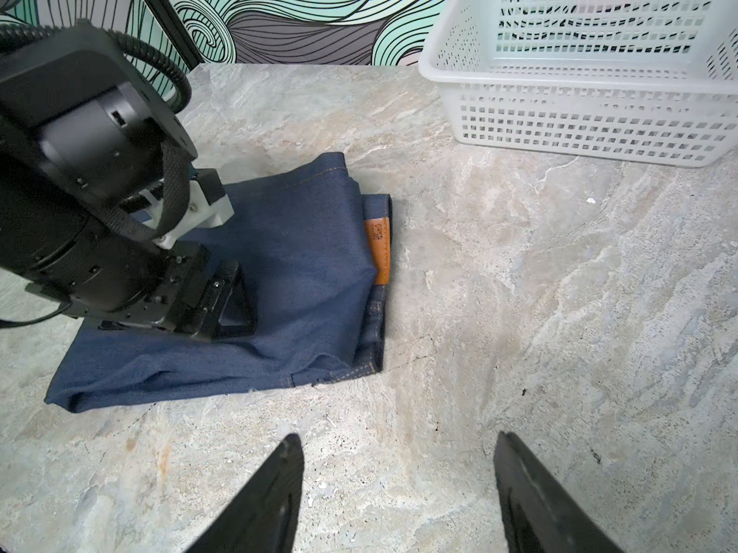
The planar move that aligns the end effector with the basket at (590,125) is 20.1 centimeters to the right and 7.4 centimeters up.
